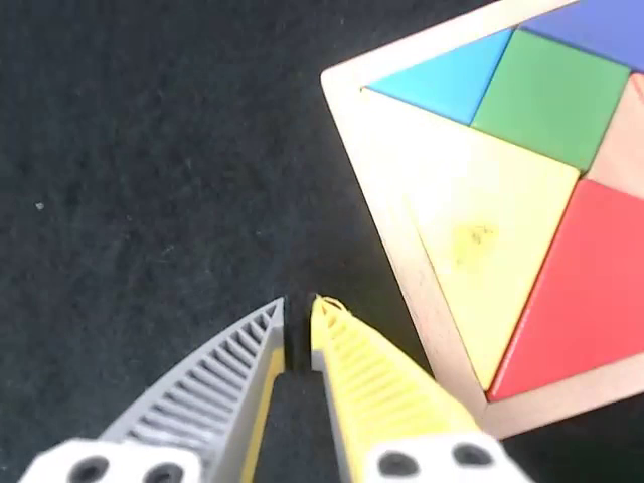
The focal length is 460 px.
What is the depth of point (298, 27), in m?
0.16
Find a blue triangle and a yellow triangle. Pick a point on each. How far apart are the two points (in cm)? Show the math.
Blue triangle: at (448, 85), depth ≈ 14.6 cm
Yellow triangle: at (488, 198), depth ≈ 13.9 cm
Difference across the image ≈ 3.8 cm
Depth difference = 14.6 − 13.9 = 0.7 cm
Distance = √(difference across the image² + depth difference²) = √(3.8² + 0.7²) = 3.9 cm
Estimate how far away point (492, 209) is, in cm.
13.8
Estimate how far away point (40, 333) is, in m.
0.15
